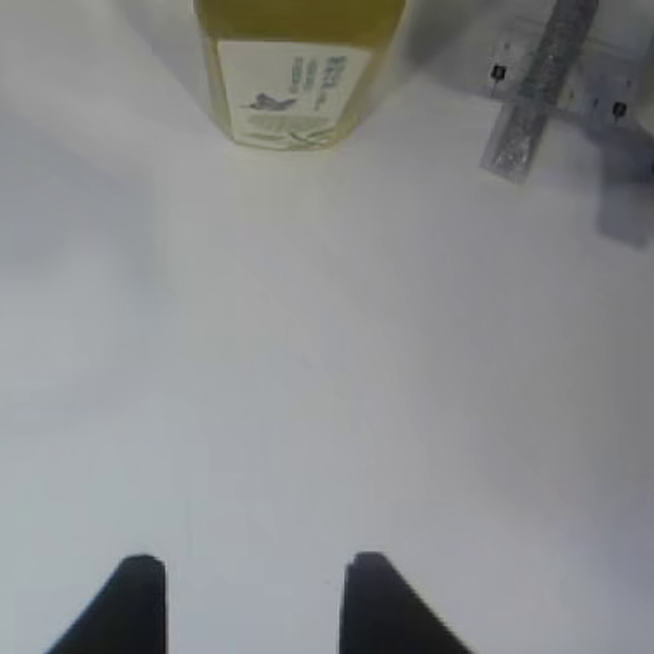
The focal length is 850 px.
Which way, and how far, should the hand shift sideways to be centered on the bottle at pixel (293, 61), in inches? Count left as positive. -0.5
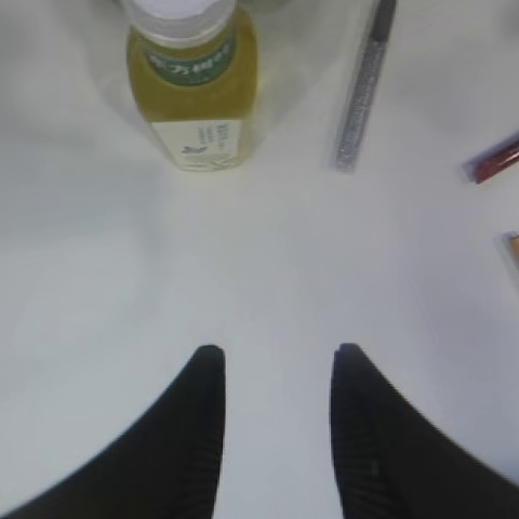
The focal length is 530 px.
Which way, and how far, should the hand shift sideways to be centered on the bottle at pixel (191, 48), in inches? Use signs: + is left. 1.2
